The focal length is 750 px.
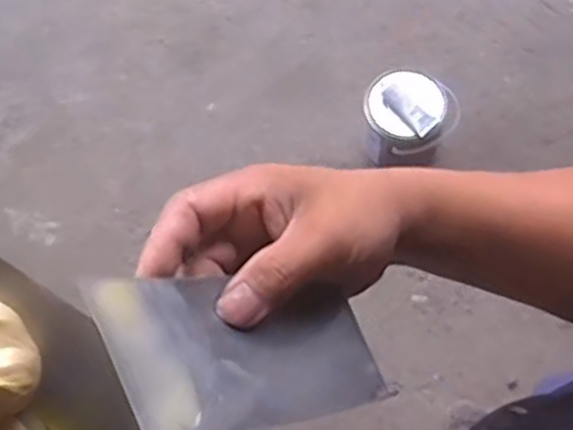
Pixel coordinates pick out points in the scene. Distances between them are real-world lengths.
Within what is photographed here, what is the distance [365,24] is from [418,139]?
1.579 feet

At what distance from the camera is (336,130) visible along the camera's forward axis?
5.343 feet

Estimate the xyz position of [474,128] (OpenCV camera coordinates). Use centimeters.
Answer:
(39.6, -18.3, 155.0)

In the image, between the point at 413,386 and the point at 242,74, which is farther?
the point at 242,74

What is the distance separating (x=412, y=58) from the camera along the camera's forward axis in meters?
1.62

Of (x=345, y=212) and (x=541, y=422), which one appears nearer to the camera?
(x=345, y=212)

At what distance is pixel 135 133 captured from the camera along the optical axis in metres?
1.63

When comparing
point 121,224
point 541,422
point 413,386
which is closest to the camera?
point 541,422

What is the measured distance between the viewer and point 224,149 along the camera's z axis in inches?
64.34

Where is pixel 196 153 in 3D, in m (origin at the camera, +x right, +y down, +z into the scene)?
(-0.193, -0.135, 1.632)

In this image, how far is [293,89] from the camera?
1679 mm

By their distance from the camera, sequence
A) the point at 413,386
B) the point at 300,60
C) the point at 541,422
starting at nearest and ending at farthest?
the point at 541,422 < the point at 413,386 < the point at 300,60

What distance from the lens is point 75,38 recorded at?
1796 millimetres

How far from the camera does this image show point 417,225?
15.02 inches

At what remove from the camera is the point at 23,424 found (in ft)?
0.97

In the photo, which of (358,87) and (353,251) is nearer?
(353,251)

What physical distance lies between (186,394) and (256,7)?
5.270 feet

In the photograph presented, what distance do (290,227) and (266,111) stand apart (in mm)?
1306

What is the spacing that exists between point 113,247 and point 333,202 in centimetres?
129.8

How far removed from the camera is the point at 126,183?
1613mm

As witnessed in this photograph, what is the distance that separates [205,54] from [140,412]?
61.38 inches

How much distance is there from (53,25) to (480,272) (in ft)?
5.30

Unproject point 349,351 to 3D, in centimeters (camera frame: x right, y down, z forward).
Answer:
(3.0, 6.5, 36.5)
